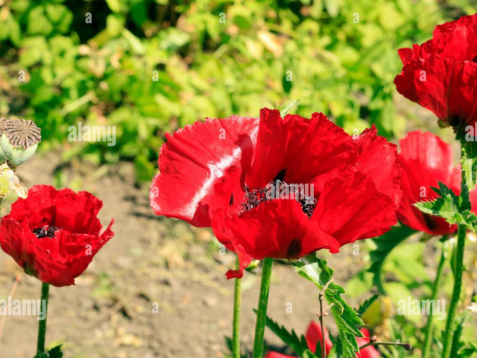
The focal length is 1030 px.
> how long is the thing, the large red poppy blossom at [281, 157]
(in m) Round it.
0.13
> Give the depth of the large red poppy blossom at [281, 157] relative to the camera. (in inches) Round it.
21
